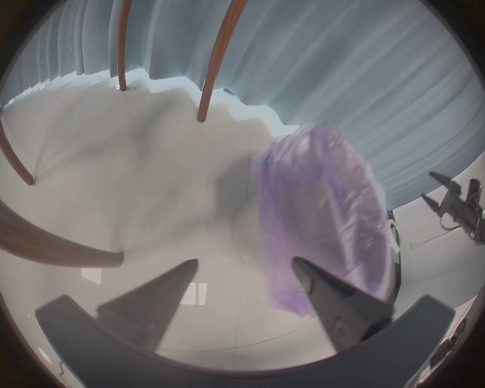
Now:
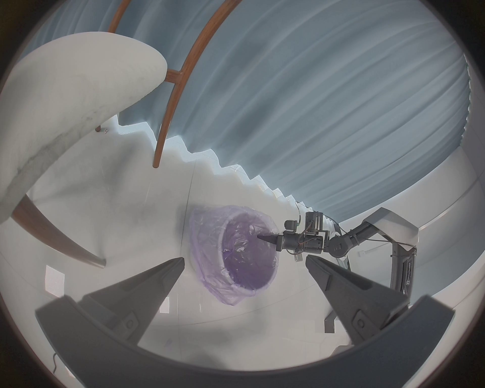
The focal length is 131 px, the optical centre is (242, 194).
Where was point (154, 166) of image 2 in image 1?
[200, 119]
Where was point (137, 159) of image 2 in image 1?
[175, 112]
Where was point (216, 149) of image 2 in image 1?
[274, 105]
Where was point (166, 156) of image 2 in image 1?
[213, 112]
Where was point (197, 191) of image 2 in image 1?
[258, 153]
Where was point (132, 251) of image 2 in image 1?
[166, 237]
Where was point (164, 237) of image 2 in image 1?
[218, 215]
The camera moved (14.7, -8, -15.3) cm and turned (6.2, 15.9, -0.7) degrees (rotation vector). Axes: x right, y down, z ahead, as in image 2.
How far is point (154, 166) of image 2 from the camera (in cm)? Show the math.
In image 1: (200, 119)
Lens distortion: too large to triangulate
Depth by eye: about 49.6 cm
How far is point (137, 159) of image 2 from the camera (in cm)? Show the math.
In image 1: (175, 112)
Lens distortion: too large to triangulate
Depth by eye: about 46.1 cm
